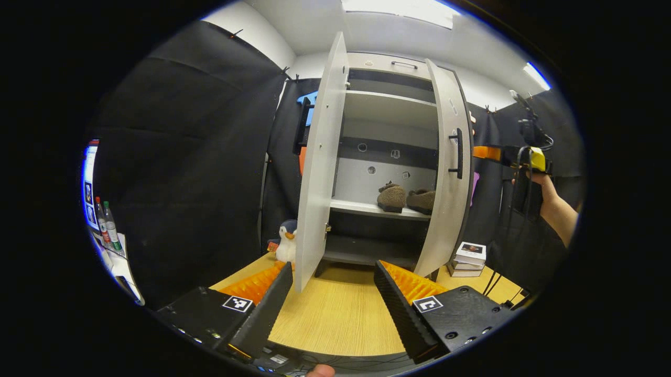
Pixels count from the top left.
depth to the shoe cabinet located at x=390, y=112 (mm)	623
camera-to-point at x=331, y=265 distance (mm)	634
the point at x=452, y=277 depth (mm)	499
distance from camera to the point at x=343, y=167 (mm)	792
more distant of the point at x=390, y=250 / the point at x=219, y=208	point at x=219, y=208
